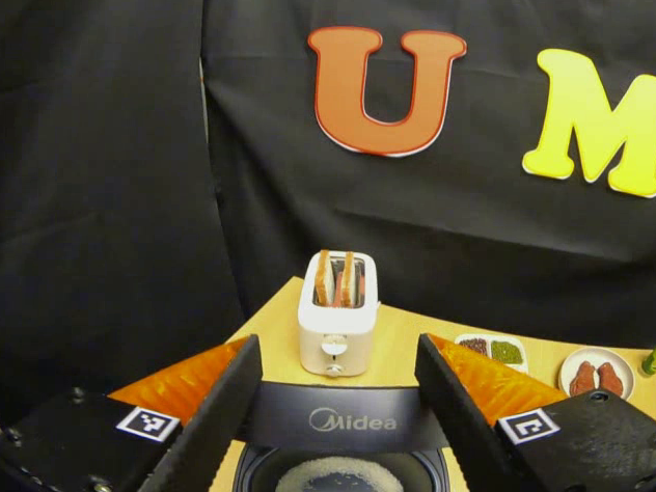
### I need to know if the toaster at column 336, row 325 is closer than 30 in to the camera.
yes

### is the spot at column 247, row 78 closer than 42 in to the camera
yes

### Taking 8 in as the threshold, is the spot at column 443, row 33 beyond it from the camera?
yes

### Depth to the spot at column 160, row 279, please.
31.0 in

